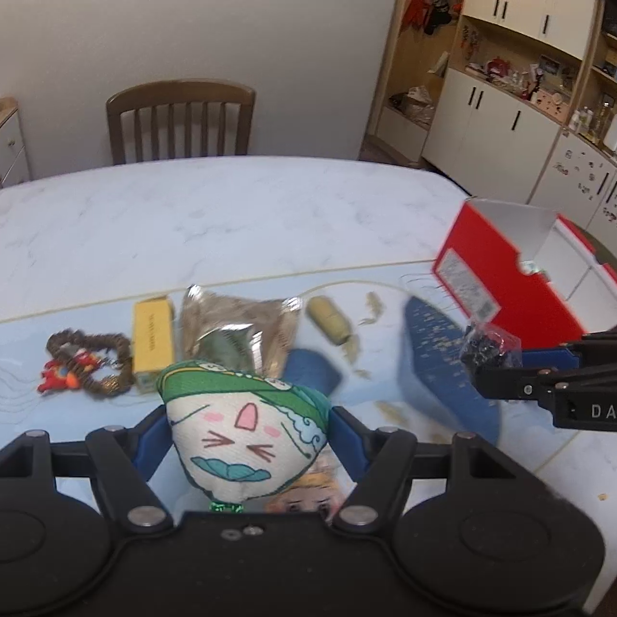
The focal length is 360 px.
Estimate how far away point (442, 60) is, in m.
1.79
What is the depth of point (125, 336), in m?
0.28
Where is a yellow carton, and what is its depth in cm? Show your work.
Location: (153, 316)
Opposite edges: (133, 346), (173, 344)
Span in the image = sqrt((173 - 133)**2 + (346 - 344)**2) = 40 px
True span ~ 3.1 cm
Depth = focal length * true span / span in the image = 360 * 3.1 / 40 = 27.9 cm
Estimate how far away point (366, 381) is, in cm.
30.1
